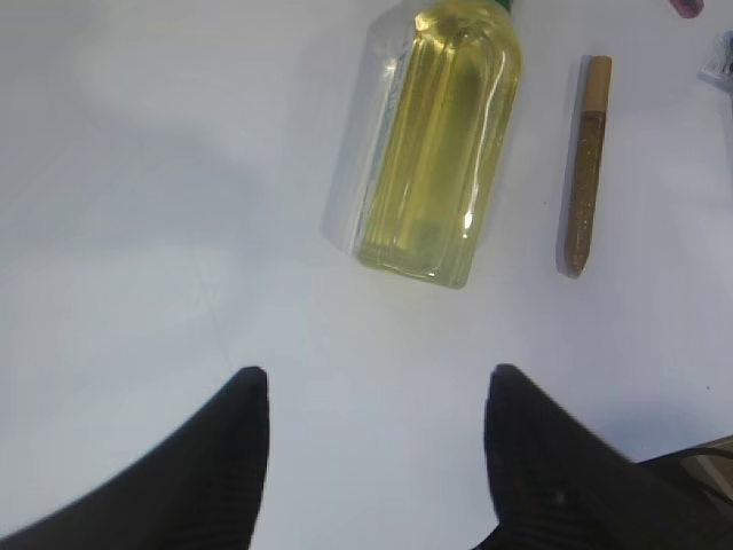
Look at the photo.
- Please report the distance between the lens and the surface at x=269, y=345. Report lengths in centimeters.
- The depth is 33.2 centimeters.
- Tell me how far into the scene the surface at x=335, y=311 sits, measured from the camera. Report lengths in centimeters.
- I'd say 33.5 centimeters.
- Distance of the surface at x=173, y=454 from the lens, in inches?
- The surface at x=173, y=454 sits about 3.3 inches away.
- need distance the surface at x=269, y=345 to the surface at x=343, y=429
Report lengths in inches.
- The distance is about 2.6 inches.
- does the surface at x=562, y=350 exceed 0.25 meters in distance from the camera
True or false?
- True.
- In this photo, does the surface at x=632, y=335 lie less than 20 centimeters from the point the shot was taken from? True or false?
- False.
